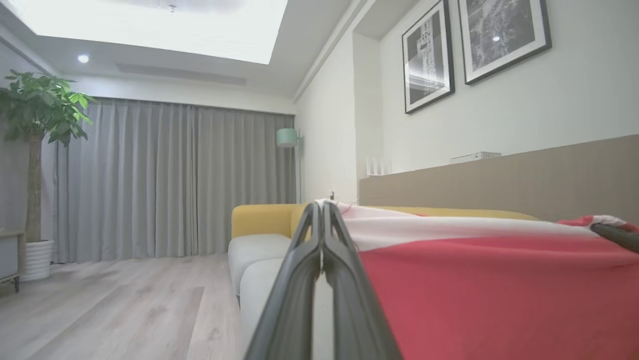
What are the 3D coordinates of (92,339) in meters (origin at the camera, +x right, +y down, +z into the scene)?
(-1.200, 0.779, 1.215)

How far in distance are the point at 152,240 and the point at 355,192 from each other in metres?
2.696

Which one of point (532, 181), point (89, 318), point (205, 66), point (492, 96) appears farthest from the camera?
point (205, 66)

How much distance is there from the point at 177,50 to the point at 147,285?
2.376 meters

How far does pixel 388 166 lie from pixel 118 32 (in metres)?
2.758

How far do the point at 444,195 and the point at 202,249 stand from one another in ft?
10.093

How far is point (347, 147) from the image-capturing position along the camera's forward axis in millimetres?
2175

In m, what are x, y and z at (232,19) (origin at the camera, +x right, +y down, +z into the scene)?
(-0.782, -1.552, 2.143)

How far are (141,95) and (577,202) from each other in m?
4.054

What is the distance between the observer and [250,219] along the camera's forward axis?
2740 millimetres

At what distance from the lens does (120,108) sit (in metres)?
2.998

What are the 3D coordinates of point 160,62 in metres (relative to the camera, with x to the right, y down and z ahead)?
(-1.854, -1.508, 2.772)

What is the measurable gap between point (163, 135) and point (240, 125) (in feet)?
3.268

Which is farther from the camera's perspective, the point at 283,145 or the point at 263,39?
the point at 283,145

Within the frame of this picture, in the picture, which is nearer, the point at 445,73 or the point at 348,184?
the point at 445,73

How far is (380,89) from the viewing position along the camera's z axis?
2.139 metres

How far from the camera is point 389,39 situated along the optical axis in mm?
2038

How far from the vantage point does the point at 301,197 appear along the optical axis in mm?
3469

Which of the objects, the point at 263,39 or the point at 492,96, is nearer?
the point at 492,96

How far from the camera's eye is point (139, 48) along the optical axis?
2493 millimetres

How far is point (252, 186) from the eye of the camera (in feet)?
11.595

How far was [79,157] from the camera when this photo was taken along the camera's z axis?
2806mm

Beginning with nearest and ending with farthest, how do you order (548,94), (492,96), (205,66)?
(548,94)
(492,96)
(205,66)
